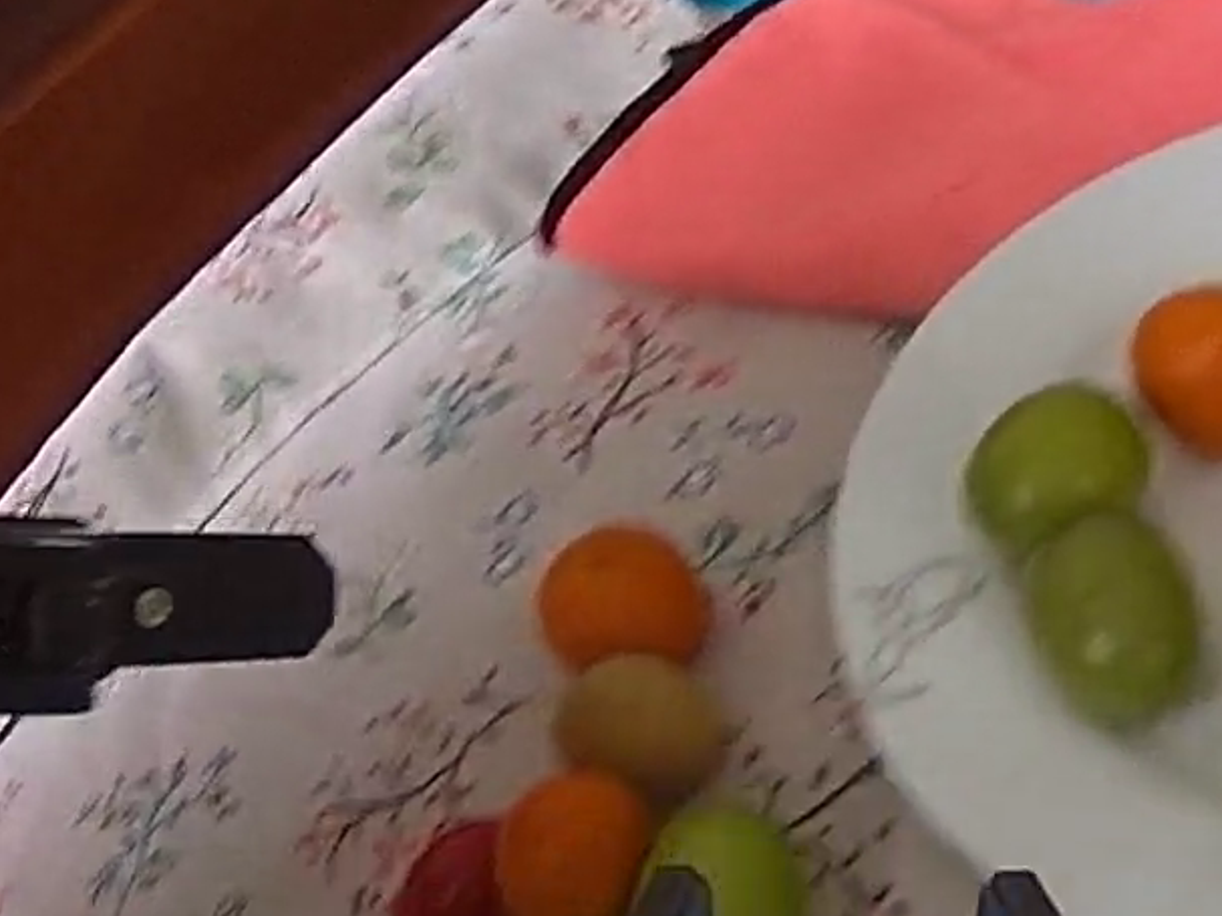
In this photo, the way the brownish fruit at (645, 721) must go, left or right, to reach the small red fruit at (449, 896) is left.
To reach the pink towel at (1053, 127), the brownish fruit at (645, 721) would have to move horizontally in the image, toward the right.
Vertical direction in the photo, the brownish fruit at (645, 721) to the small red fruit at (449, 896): down.
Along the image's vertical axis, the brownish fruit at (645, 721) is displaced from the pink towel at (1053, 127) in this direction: down.
